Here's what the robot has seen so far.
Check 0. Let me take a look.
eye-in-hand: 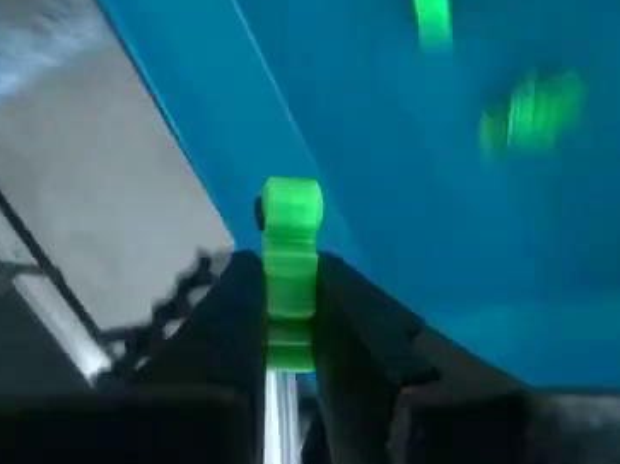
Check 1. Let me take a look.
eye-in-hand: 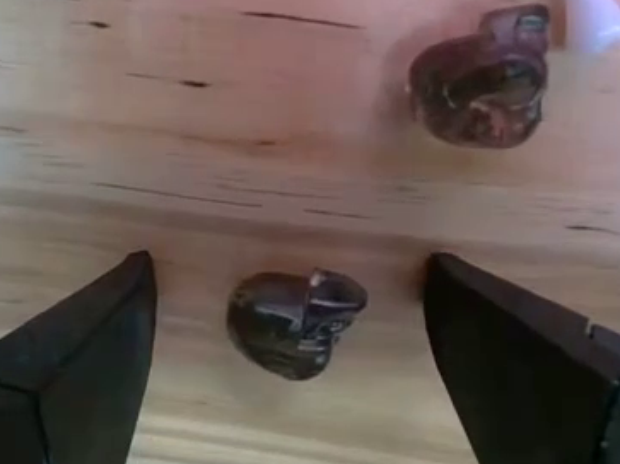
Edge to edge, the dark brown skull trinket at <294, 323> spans 2.0cm.
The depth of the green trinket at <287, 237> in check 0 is 10.0cm.
